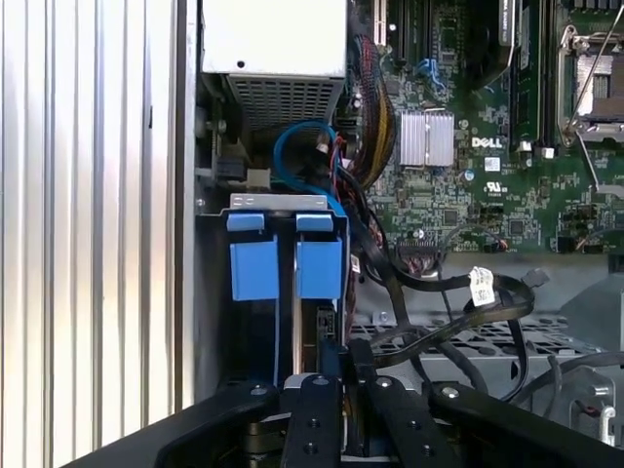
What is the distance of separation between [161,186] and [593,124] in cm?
36.7

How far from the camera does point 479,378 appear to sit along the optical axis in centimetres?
23.4

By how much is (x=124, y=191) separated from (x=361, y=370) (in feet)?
0.897

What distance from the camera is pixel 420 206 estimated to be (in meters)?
0.316

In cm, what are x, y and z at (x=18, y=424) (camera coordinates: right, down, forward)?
(-24.7, 15.6, 31.9)

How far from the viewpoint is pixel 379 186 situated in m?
0.313

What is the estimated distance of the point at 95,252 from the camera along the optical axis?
1.053ft

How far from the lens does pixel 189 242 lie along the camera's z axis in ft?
0.528

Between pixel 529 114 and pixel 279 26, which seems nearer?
pixel 279 26

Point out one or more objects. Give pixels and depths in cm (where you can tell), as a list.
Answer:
- finned silver heatsink (427, 137): 30.9 cm
- curved blue cable (278, 160)

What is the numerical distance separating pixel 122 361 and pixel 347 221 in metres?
0.257

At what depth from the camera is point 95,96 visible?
0.317m

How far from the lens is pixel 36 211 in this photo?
0.316 m

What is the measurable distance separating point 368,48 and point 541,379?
22.6 cm

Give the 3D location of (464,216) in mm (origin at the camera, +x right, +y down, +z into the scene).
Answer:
(126, -18, 319)

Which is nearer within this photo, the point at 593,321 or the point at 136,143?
the point at 593,321

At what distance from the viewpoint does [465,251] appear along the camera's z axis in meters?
0.321

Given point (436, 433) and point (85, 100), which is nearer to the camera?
point (436, 433)
